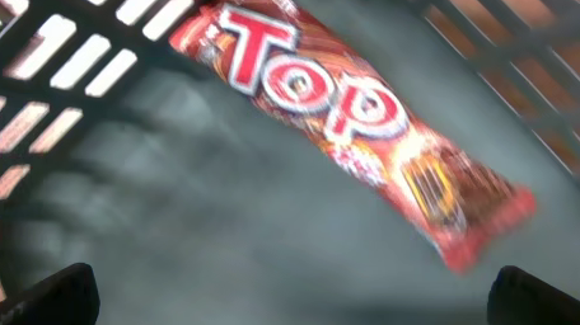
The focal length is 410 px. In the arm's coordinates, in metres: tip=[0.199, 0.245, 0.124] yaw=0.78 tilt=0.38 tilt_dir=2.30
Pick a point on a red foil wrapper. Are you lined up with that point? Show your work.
Red foil wrapper: at (266, 46)
Where the gripper would land: (283, 195)
Error right in the picture ≈ -0.008 m
Error up in the picture ≈ 0.070 m
Picture right, in the arm's axes = (cos(yaw), sin(yaw)) = (cos(0.78), sin(0.78)) = (0.711, 0.703)
Picture up, in the arm's axes = (-sin(yaw), cos(yaw)) = (-0.703, 0.711)
Move = error right × picture right + error up × picture up = -0.008 × (0.711, 0.703) + 0.070 × (-0.703, 0.711) = (-0.055, 0.044) m
Goal = tip + move = (0.199, 0.245) + (-0.055, 0.044) = (0.144, 0.289) m
Length of the move = √((-0.055)² + 0.044²) = 0.070 m
Lined up (within 0.02 m)? 0.070 ≥ 0.02, so no
